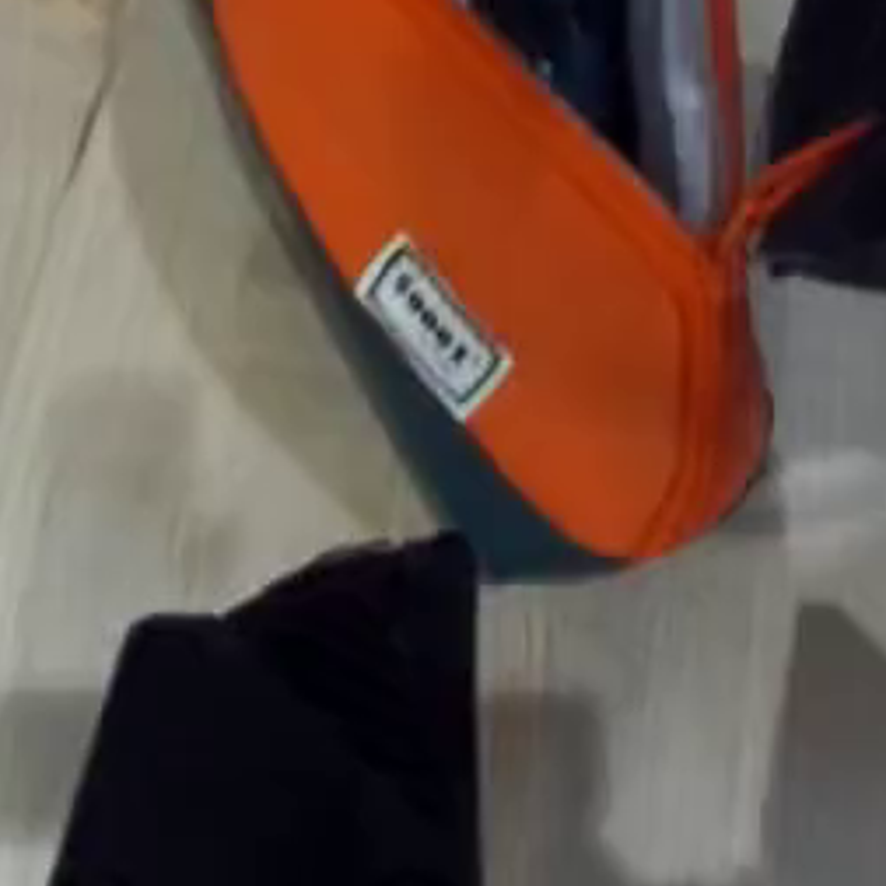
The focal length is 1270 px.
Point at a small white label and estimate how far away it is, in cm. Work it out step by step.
Location: (460, 358)
Opposite edges: (373, 261), (488, 393)
Apparent span = √((488 − 373)² + (393 − 261)²) = 175 px
True span ≈ 3.7 cm
Depth = focal length × true span / apparent span = 1270 × 3.7 / 175 = 26.9 cm
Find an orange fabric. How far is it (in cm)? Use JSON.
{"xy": [428, 145], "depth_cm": 23.9}
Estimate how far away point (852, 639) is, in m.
0.309
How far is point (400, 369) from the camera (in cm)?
30.2
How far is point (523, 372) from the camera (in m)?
0.250
